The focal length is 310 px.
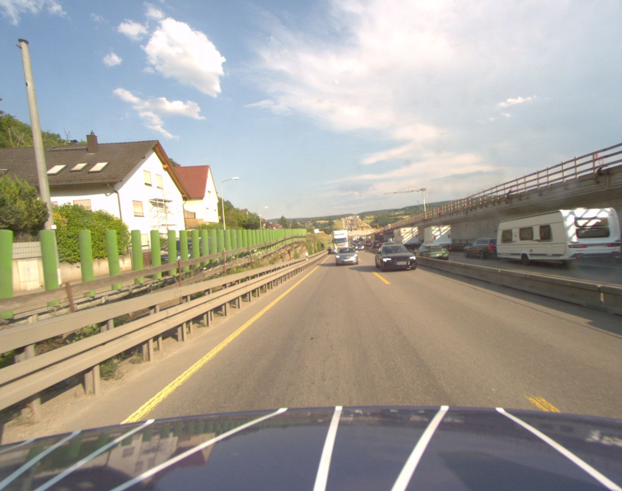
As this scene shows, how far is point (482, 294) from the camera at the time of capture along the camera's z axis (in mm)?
8946

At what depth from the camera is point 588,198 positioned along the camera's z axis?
17854mm

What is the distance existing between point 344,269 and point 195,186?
33.4m

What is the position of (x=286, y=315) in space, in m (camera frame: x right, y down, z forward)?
(-0.57, 1.76, 7.92)

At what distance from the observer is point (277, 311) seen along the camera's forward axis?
28.0 ft

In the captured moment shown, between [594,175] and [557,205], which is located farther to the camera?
[557,205]

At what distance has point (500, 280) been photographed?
9329 millimetres

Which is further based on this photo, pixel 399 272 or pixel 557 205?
pixel 557 205

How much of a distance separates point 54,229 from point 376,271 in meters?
15.1

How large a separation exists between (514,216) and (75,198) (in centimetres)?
3589

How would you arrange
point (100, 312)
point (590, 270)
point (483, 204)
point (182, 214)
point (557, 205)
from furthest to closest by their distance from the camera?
1. point (182, 214)
2. point (483, 204)
3. point (557, 205)
4. point (590, 270)
5. point (100, 312)

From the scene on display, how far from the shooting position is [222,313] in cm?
753

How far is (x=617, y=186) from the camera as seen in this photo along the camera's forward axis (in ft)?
50.8

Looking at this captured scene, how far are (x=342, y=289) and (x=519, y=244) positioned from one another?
10655 millimetres

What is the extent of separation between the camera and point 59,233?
14530 millimetres

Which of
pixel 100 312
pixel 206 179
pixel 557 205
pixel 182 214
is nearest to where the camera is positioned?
pixel 100 312

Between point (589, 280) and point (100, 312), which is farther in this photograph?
point (589, 280)

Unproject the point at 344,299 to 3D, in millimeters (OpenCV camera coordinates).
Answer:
(1101, 1686, 9545)

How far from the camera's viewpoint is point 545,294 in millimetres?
7300

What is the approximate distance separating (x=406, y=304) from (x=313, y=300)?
2.97 meters

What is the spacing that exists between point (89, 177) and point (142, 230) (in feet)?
17.0

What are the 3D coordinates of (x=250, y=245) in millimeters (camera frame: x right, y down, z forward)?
(-2749, 4, 15067)

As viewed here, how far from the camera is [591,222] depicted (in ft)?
38.6
